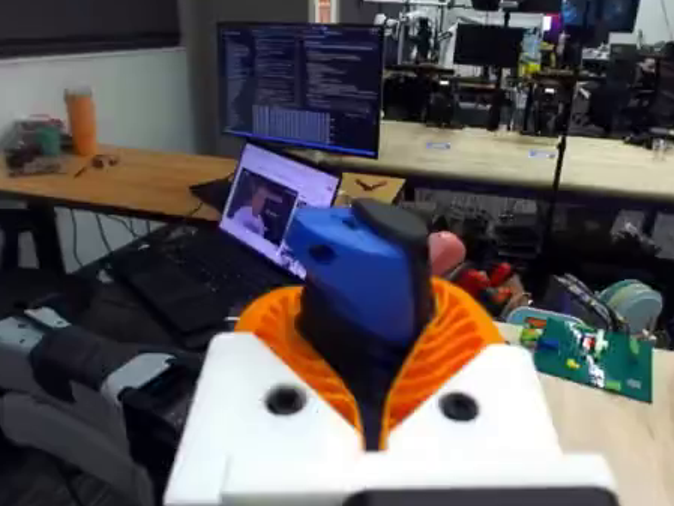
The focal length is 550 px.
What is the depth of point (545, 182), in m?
2.031
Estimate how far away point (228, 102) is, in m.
1.780
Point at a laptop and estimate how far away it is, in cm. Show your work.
Location: (195, 275)
Opposite edges: (154, 316), (322, 170)
Size in pixels = sqrt((322 - 154)^2 + (316 - 170)^2) = 223 px
Actual size: about 38.6 cm
Depth = focal length * actual size / size in pixels = 550 * 38.6 / 223 = 95.2 cm
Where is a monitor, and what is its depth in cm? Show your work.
Location: (302, 69)
Opposite edges: (298, 146), (300, 25)
Size in pixels = sqrt((300 - 298)^2 + (146 - 25)^2) = 121 px
Actual size: about 34.6 cm
Depth = focal length * actual size / size in pixels = 550 * 34.6 / 121 = 157.3 cm
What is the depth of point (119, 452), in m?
0.436
